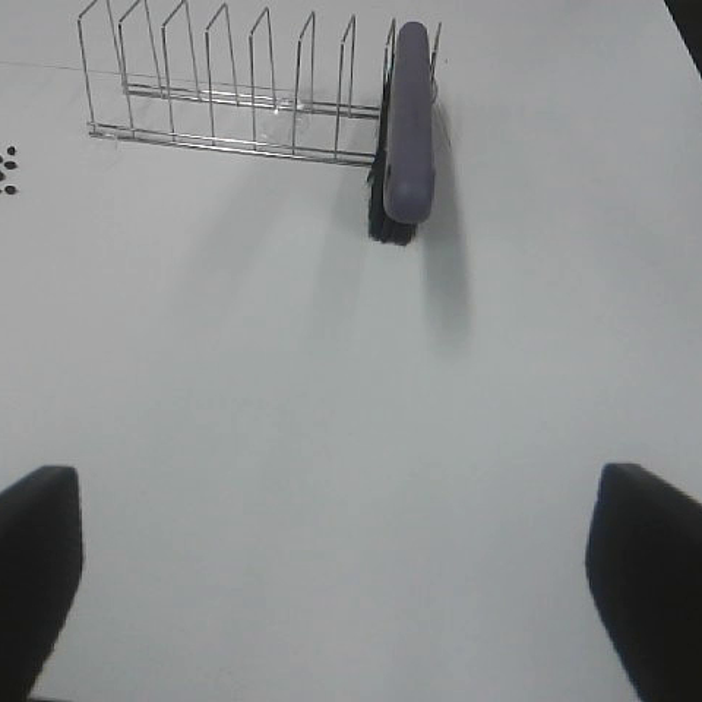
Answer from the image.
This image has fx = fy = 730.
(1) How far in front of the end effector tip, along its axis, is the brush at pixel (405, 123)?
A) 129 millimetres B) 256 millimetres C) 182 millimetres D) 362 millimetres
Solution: D
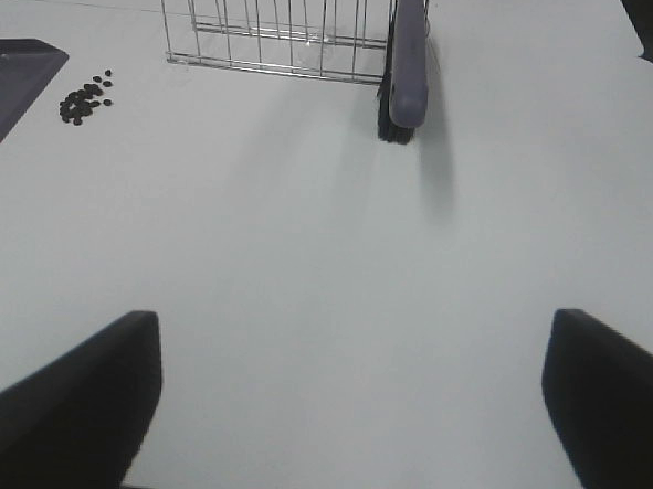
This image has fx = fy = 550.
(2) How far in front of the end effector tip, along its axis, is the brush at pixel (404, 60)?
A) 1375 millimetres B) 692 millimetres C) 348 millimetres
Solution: C
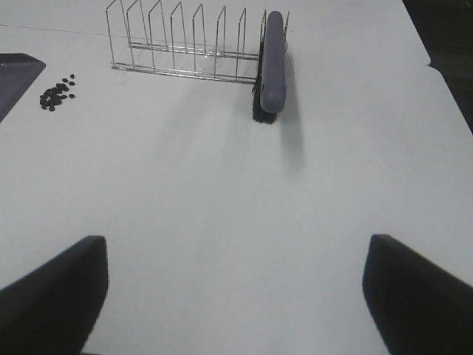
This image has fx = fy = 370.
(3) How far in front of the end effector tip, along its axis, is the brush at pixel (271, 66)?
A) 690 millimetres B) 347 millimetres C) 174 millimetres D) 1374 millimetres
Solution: B
